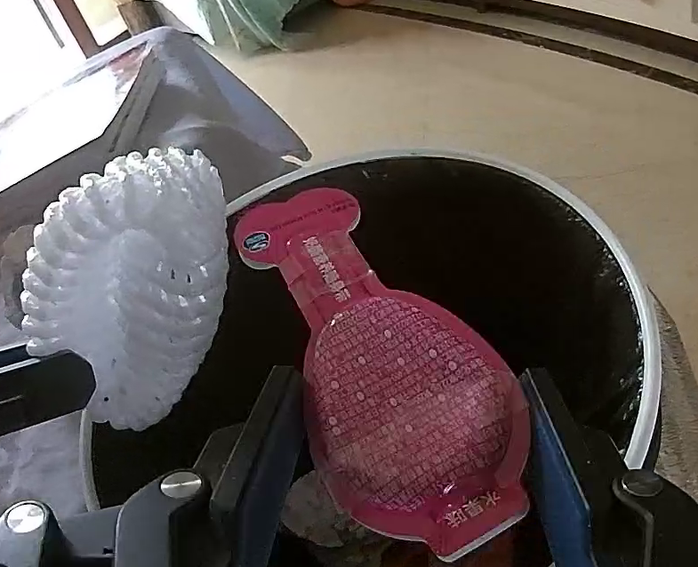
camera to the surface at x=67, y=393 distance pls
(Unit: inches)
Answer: 5.3
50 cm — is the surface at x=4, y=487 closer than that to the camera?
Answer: yes
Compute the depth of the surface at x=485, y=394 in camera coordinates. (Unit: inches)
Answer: 4.0
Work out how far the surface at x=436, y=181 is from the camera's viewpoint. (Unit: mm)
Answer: 211
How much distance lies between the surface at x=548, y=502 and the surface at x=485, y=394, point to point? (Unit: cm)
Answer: 2.5
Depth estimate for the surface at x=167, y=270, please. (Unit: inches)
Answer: 5.5
